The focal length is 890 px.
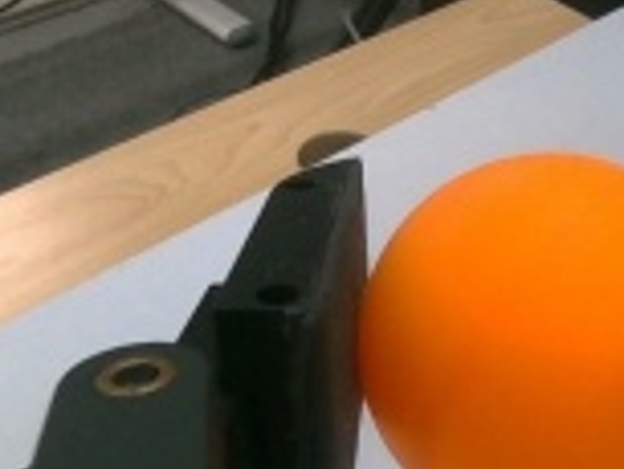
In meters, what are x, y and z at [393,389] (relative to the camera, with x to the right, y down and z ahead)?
(0.009, 0.017, 0.098)

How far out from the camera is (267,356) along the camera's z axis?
3.24 inches

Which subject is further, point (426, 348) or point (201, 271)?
point (201, 271)

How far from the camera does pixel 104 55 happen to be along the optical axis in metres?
1.875

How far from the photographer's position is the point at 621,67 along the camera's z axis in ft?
1.823

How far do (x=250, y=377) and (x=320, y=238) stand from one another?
0.019 m

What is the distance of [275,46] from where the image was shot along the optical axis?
188.1 centimetres

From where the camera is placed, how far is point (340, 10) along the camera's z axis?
2034mm

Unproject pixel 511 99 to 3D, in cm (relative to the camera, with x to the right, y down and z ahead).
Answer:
(12.0, -8.0, 52.4)

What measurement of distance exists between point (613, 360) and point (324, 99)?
1.605 feet

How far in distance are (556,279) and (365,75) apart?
1.660ft

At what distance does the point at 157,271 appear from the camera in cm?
42.0

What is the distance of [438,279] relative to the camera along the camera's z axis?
0.096 meters

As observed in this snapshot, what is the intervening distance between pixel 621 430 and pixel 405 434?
0.97 inches

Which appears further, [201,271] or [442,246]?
[201,271]

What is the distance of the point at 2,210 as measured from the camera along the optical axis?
48.8cm

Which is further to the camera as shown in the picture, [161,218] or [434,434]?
[161,218]

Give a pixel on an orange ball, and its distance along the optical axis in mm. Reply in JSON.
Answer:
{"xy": [548, 344], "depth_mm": 87}
